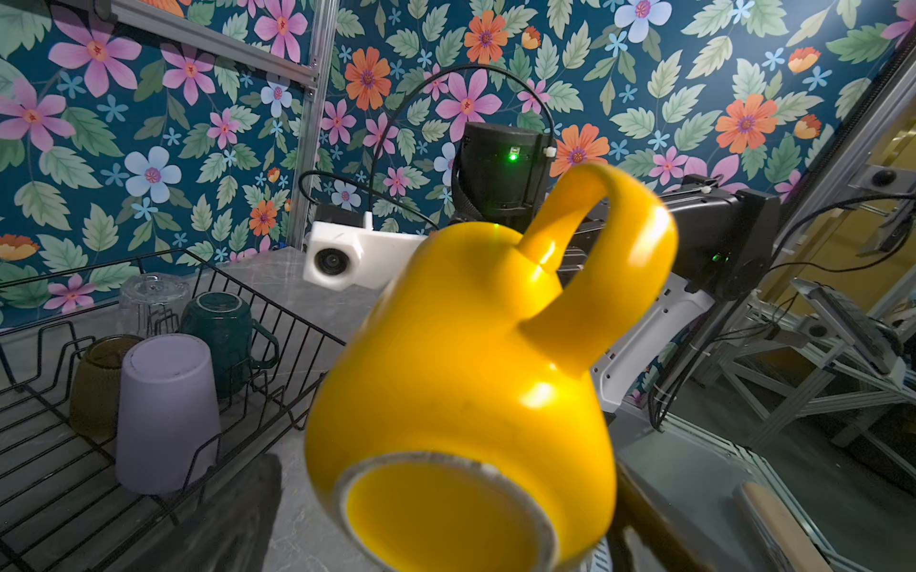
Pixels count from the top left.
**Would the horizontal pixel coordinate of the centre be smaller than that of the olive tumbler near (x=99, y=386)? Format: JSON**
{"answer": "no"}

**Is pulling the olive tumbler near (x=99, y=386) to the left in the photo a way to move it away from the yellow mug near (x=461, y=356)? Format: JSON**
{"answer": "yes"}

**If an editor dragged the two together until they overlapped, respecting occlusion by depth, which of the lilac tumbler near (x=166, y=411) or the yellow mug near (x=461, y=356) would stay fully visible? Format: JSON**
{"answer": "the yellow mug"}

**Suppose the image were accidentally flipped left-to-right. On which side of centre would the lilac tumbler near (x=166, y=411) then be, right or left? Format: JSON**
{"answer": "right"}

**Would the lens need a longer focus distance for the dark green mug near (x=223, y=331) than for the yellow mug near (x=461, y=356)? Format: JSON**
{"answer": "yes"}

